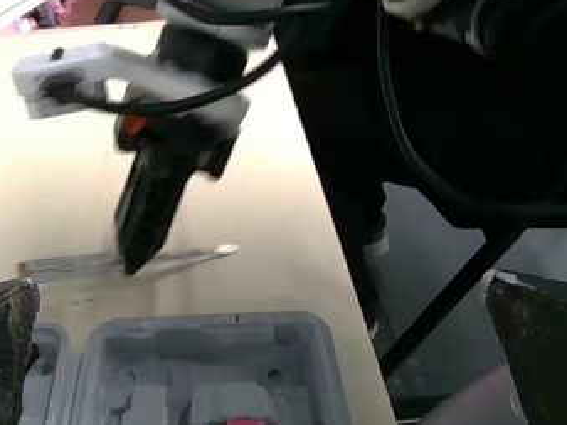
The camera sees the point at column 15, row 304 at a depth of 0.091 m.
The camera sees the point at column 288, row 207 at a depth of 0.436 m.
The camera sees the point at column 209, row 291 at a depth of 0.368 m.
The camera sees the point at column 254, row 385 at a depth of 0.293 m.
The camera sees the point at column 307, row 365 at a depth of 0.312 m.
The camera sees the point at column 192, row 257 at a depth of 0.391 m.
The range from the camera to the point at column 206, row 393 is 0.290 m.
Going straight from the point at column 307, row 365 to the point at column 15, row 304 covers 0.234 m.
